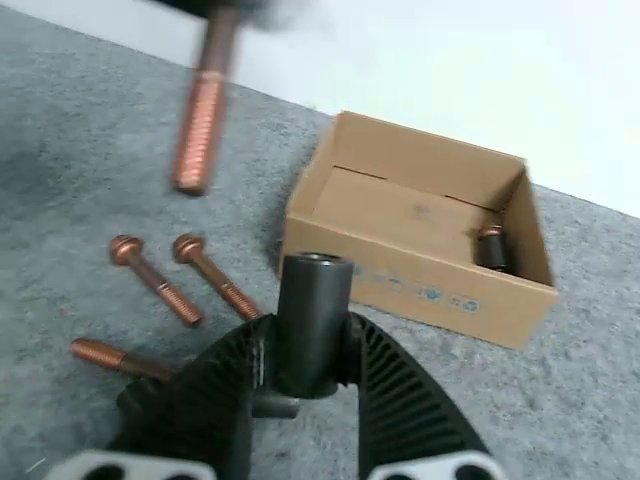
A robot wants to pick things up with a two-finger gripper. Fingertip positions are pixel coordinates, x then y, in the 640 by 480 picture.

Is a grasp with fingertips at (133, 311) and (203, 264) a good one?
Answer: No

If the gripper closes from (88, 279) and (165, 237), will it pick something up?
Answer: Yes

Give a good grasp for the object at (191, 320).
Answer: [[125, 282], [162, 264]]

